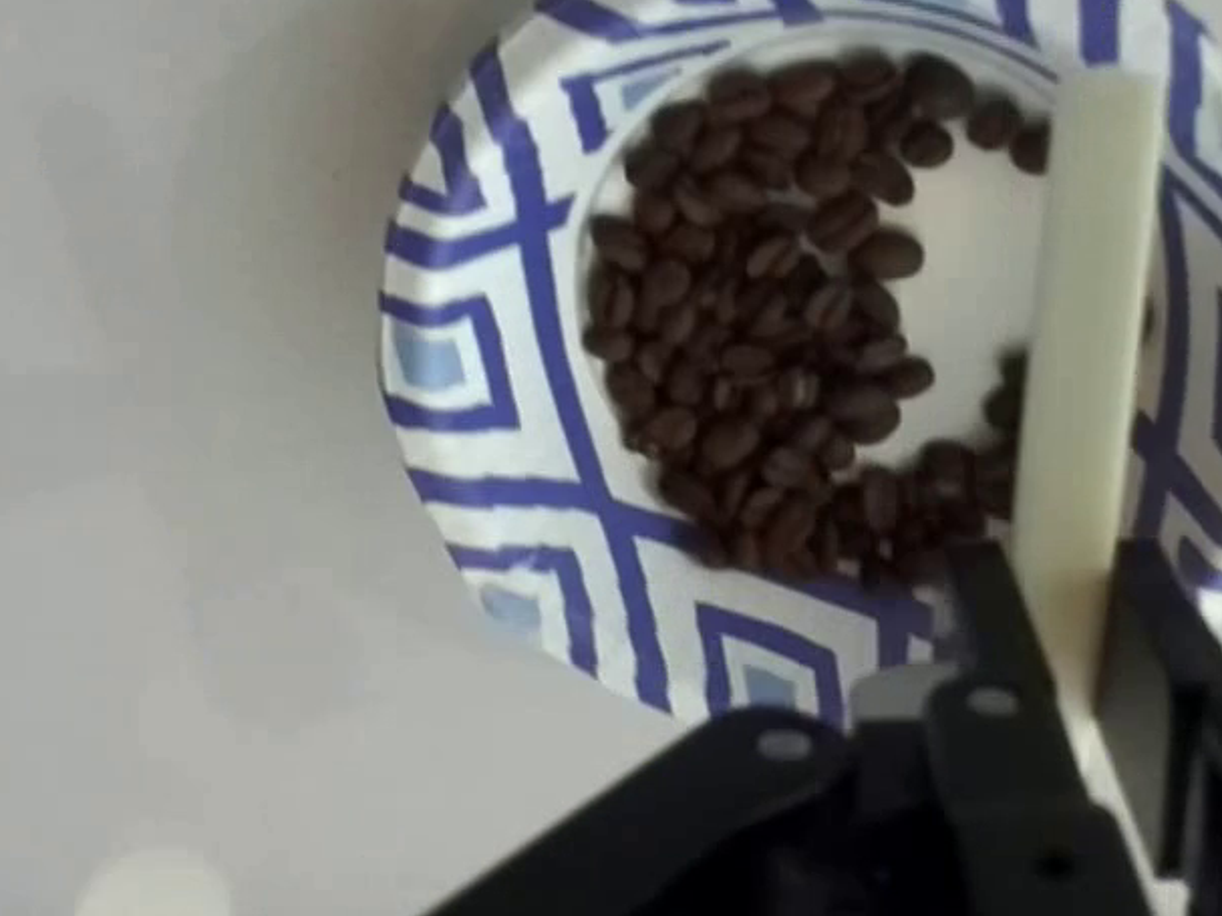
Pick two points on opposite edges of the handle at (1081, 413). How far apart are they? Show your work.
Real size ≈ 1.1 cm
Edge pixels: (1024, 408), (1134, 419)
Size in pixels = √((1134 - 1024)² + (419 - 408)²) = 111 px
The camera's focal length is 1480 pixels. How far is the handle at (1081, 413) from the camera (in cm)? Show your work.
Depth = focal length · real size / size in pixels = 1480 · 1.1 / 111 = 14.7 cm
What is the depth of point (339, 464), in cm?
28.7
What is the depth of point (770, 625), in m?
0.269
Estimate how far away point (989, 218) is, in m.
0.243
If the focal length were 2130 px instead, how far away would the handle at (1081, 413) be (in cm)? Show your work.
Depth = focal length · real size / size in pixels = 2130 · 1.1 / 111 = 21.1 cm
